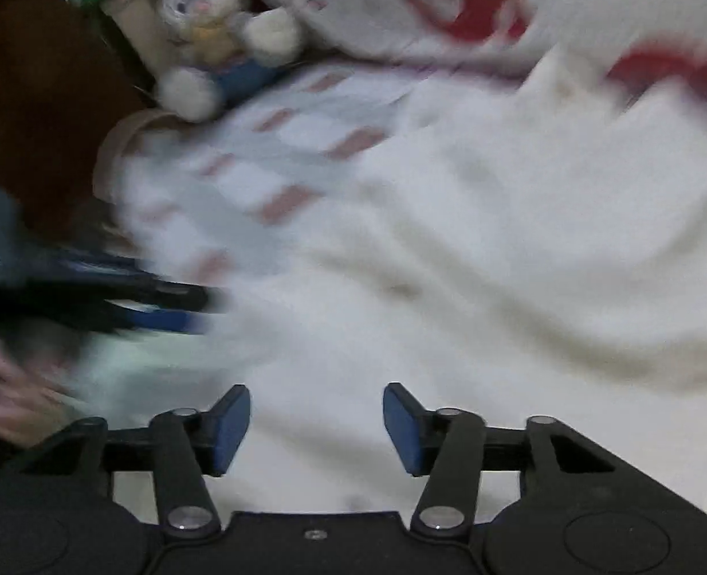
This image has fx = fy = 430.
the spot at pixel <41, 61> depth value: 52.9 centimetres.
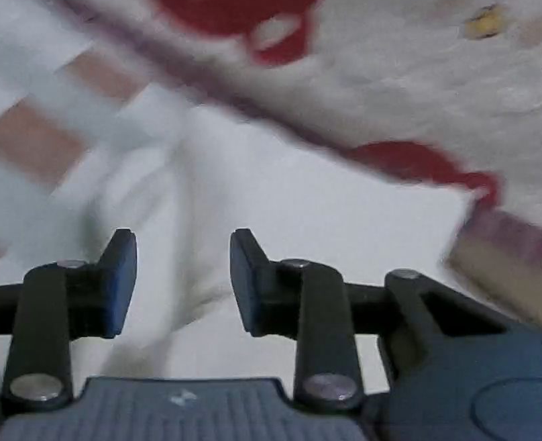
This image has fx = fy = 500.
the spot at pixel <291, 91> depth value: 52.3 centimetres.
